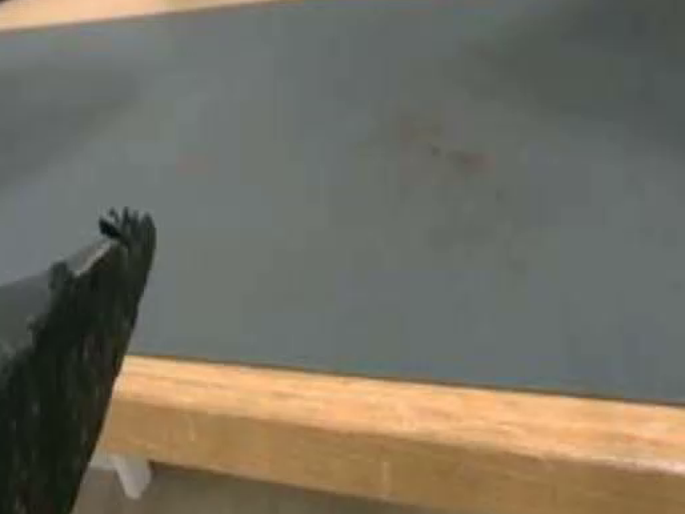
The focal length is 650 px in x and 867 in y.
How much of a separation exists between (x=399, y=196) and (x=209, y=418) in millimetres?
121

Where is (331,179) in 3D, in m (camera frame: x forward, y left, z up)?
(0.330, 0.005, 0.030)

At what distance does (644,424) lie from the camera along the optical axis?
187 mm

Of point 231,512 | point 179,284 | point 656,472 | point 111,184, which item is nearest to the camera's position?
point 656,472

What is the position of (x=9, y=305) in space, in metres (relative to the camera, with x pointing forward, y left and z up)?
(0.098, 0.049, -0.005)

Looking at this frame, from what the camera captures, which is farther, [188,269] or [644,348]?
[188,269]

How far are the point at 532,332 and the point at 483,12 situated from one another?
0.296 metres

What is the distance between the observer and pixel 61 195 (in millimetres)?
380

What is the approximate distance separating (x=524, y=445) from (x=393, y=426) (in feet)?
0.134

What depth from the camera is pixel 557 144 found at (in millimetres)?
311

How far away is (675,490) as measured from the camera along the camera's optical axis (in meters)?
0.177

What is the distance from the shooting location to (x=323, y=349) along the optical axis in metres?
0.239

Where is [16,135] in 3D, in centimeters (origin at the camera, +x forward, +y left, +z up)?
(47.2, 23.2, 6.6)

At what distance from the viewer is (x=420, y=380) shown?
0.219 m

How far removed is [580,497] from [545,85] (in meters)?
0.219

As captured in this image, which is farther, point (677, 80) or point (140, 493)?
point (140, 493)

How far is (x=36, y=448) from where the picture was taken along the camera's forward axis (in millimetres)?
92

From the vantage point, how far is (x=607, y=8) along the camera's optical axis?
0.431 meters

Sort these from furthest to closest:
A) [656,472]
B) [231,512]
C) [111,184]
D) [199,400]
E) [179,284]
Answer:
[231,512] > [111,184] > [179,284] > [199,400] > [656,472]

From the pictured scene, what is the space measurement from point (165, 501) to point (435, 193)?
112.6cm

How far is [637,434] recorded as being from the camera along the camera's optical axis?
0.608ft

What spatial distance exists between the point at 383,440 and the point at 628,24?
298 millimetres

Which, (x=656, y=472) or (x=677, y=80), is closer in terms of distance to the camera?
(x=656, y=472)
